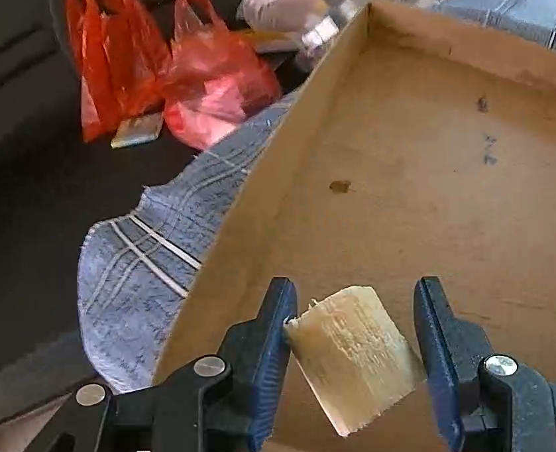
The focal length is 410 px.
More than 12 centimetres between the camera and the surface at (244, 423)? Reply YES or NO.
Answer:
NO.
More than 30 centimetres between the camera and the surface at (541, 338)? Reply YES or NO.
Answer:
NO.
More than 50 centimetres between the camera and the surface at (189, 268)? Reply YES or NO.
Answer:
NO.
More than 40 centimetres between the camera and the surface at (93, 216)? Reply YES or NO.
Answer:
YES.
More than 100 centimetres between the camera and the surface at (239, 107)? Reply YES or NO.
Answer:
NO.
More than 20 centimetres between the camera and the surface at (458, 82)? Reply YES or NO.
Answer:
YES.
